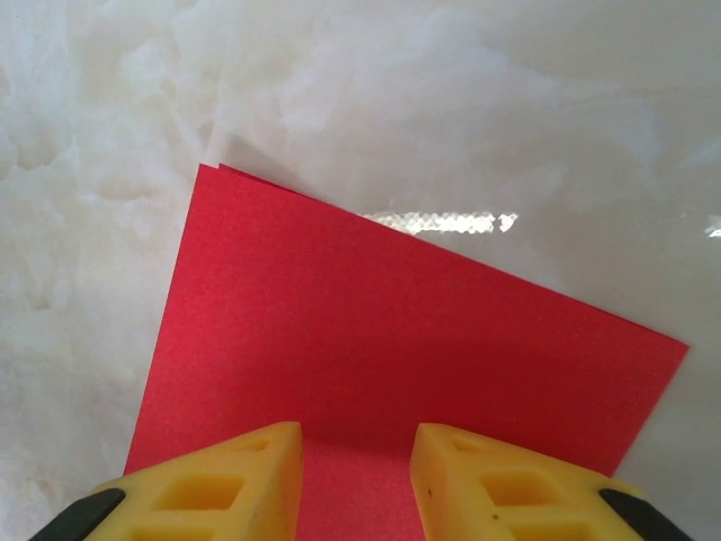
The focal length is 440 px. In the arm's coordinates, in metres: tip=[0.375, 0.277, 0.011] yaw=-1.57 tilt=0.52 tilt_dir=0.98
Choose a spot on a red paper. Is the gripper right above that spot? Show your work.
Red paper: pixel (317, 316)
Going straight down, the gripper lands at: (365, 440)
Offset right in the picture ≈ -0.010 m
Offset up in the picture ≈ 0.026 m
Picture right, in the arm's axes = (cos(yaw), sin(yaw)) = (cos(-1.57), sin(-1.57)) = (0.001, -1.000)
Picture up, in the arm's axes = (-sin(yaw), cos(yaw)) = (1.000, 0.001)
Move = offset right · picture right + offset up · picture up = -0.010 · (0.001, -1.000) + 0.026 · (1.000, 0.001) = (0.026, 0.010) m
New position = tip + move = (0.375, 0.277) + (0.026, 0.010) = (0.401, 0.287) m
Length of the move = √(0.026² + 0.010²) = 0.028 m
Lined up (within 0.02 m)? 0.028 ≥ 0.02, so no
